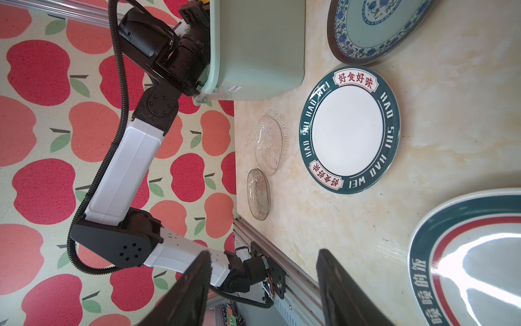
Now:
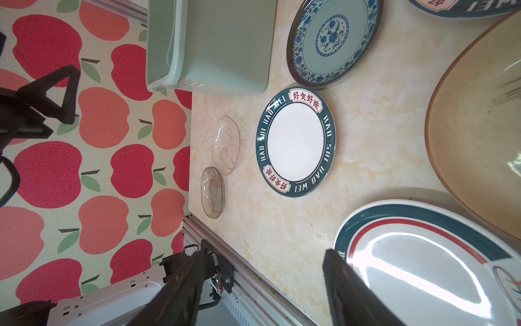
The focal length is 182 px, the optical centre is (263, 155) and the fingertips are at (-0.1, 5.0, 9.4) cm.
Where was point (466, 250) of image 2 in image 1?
out of view
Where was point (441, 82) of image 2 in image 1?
out of view
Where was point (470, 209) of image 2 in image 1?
out of view
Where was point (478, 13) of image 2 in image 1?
out of view
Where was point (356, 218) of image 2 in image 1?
[440, 216]
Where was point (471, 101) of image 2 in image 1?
out of view
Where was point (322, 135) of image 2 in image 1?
[380, 117]
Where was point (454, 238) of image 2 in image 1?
out of view
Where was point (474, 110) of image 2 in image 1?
out of view
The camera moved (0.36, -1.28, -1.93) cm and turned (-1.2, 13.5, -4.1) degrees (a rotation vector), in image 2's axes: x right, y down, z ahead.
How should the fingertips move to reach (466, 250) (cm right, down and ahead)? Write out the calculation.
In image 1: out of view, so can't triangulate
Estimated depth ≈ 17.2 cm
Right of the camera ≈ 19.1 cm
Down from the camera ≈ 8.5 cm
From the fingertips = (right, down, depth) - fingertips = (19.1, 8.5, 17.2) - (-0.1, 5.0, 9.4) = (19.2, 3.5, 7.8) cm
Would closing now pinch that exact spot? no
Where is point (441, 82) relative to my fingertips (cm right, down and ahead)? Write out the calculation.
In image 1: out of view, so can't triangulate
Estimated depth ≈ 16.6 cm
Right of the camera ≈ 16.3 cm
Down from the camera ≈ -6.2 cm
From the fingertips = (right, down, depth) - fingertips = (16.3, -6.2, 16.6) - (-0.1, 5.0, 9.4) = (16.4, -11.2, 7.2) cm
Would closing now pinch that exact spot? no
